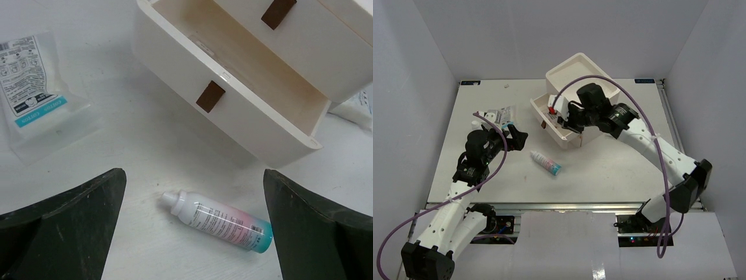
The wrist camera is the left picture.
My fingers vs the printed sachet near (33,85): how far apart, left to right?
20.0 centimetres left
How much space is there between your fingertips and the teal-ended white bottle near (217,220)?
19.2 centimetres
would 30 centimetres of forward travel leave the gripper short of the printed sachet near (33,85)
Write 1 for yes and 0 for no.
0
